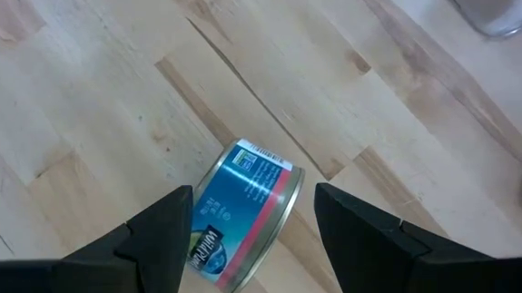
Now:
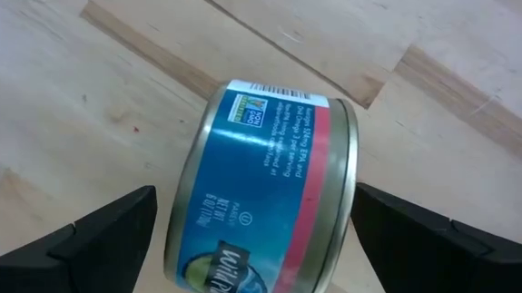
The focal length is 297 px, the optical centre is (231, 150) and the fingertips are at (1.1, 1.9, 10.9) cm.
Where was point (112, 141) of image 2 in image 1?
[149, 152]
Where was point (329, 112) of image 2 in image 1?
[289, 174]
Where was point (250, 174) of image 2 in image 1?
[235, 194]
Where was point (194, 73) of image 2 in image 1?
[219, 124]
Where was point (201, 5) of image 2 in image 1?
[236, 82]
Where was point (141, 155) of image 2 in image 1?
[165, 167]
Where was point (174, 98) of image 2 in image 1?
[200, 136]
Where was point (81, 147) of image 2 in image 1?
[127, 150]
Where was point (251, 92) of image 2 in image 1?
[249, 150]
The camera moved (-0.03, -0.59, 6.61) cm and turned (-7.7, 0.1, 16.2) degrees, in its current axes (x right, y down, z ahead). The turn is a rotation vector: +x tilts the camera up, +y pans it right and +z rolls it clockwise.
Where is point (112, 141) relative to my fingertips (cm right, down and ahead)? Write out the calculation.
In image 1: (149, 152)
Lens distortion: small
With the camera's turn undone = (149, 152) rotated by (7.7, -0.1, -16.2) degrees = (146, 135)
Disparity in x = 146 - 112 = 34 px
Pixels from centre = 146 - 231 = -85 px
Depth = (focal length · move right - pixels from centre · move ahead) / disparity = (297 · (-0.03) - (-85) · 6.61) / 34 = (-8.91 - (-561.85)) / 34 = 552.94 / 34 = 16.3 cm
Right of the camera = (x - centre x) · depth / focal length = (112 - 231) · 16.3 / 297 = -6.5 cm
Down from the camera = (y - centre y) · depth / focal length = (141 - 150) · 16.3 / 297 = -0.5 cm
Offset = (right, down, depth) - fingertips = (-6.5, -0.5, 16.3) - (1.1, 1.9, 10.9) = (-7.6, -2.4, 5.4) cm
If I closed now, would that point be between the fingertips? no
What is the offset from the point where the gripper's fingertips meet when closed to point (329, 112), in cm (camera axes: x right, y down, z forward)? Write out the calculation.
In image 1: (289, 174)
Lens distortion: small
With the camera's turn undone = (289, 174) rotated by (7.7, -0.1, -16.2) degrees = (287, 117)
Disparity in x = 287 - 329 = -42 px
Pixels from centre = 287 - 231 = 56 px
Depth = (focal length · move right - pixels from centre · move ahead) / disparity = (297 · (-0.03) - 56 · 6.61) / (-42) = (-8.91 - 370.16) / (-42) = -379.07 / (-42) = 9.0 cm
Right of the camera = (x - centre x) · depth / focal length = (329 - 231) · 9.0 / 297 = 3.0 cm
Down from the camera = (y - centre y) · depth / focal length = (112 - 150) · 9.0 / 297 = -1.2 cm
Offset = (right, down, depth) - fingertips = (3.0, -1.2, 9.0) - (1.1, 1.9, 10.9) = (1.9, -3.1, -1.9) cm
If I closed now, would that point be between the fingertips? no
